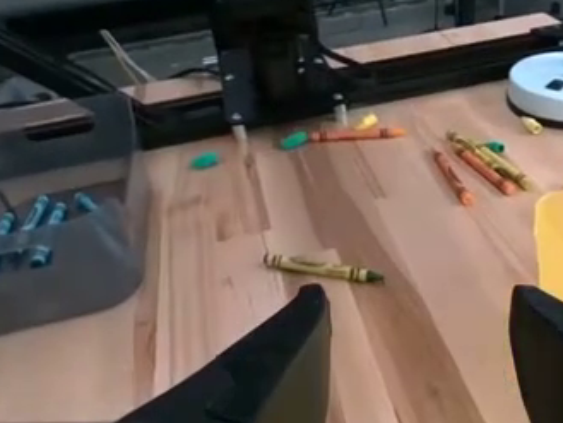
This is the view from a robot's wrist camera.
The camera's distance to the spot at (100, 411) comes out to three hundred forty-two millimetres.
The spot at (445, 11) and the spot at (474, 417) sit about three thousand two hundred eighty-six millimetres from each other.
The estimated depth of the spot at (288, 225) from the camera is four hundred fifty-five millimetres.
